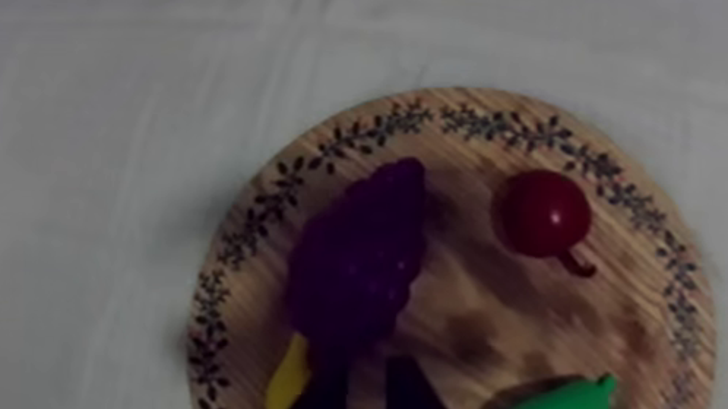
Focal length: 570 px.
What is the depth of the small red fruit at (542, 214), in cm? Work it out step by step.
Real size ≈ 4.9 cm
Edge pixels: (500, 197), (587, 232)
Apparent size = √((587 - 500)² + (232 - 197)²) = 94 px
Depth = focal length × real size / apparent size = 570 × 4.9 / 94 = 29.7 cm
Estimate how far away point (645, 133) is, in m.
0.323
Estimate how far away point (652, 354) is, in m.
0.297
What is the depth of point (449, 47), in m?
0.341
